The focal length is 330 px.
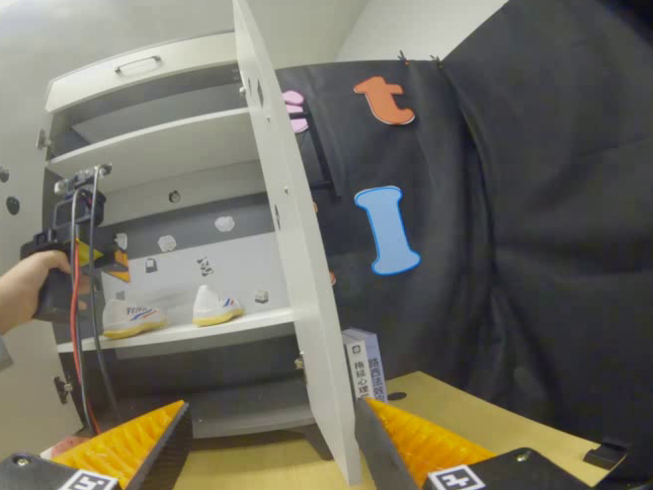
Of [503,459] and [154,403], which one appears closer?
[503,459]

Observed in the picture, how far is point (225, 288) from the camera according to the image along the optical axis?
0.749 m

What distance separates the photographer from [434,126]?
3.392ft

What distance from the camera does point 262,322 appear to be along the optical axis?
1.569 feet

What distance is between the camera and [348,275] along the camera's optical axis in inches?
37.09

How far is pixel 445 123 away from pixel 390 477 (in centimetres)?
120.5

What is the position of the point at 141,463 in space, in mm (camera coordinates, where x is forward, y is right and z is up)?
(68, -59, -84)

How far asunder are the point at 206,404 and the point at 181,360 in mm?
173

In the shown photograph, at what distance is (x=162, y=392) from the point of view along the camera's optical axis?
63.6 cm

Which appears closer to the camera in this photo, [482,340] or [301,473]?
[301,473]

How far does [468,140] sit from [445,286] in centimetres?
62.1

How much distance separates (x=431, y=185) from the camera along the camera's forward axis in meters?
1.008

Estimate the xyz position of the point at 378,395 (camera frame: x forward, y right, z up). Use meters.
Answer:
(0.553, 0.115, -0.330)

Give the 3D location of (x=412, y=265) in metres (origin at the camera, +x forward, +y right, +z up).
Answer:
(0.963, 0.271, -0.067)

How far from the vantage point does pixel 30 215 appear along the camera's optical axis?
1.291 feet

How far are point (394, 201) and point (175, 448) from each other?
965mm

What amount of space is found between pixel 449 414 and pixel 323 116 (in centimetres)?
106.0

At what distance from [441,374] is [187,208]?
0.998 meters

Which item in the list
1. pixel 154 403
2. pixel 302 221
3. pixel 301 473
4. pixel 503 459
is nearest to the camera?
pixel 503 459

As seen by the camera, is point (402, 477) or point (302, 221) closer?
point (402, 477)

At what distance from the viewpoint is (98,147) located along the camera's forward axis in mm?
509

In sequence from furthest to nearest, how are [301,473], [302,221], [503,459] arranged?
[301,473] > [302,221] > [503,459]

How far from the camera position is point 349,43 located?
6.029 ft
